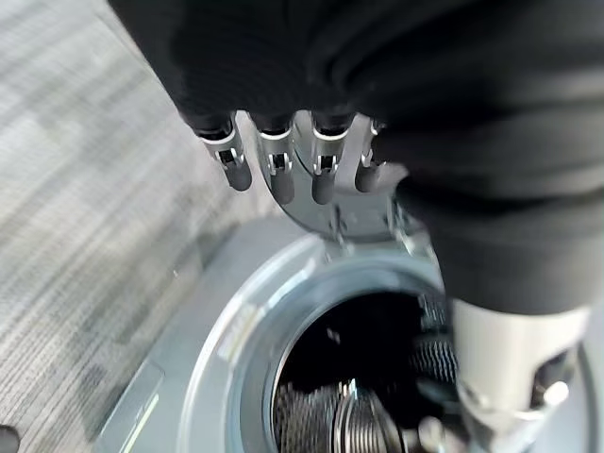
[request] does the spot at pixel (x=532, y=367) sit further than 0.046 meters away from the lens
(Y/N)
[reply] Y.
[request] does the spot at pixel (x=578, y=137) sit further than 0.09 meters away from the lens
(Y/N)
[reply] N.
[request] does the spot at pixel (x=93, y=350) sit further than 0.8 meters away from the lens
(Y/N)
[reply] N.
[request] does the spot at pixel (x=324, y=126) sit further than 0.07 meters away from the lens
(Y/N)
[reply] Y.
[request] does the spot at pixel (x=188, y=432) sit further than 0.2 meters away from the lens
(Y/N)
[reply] Y.
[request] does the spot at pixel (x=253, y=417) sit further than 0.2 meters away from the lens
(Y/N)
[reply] Y.
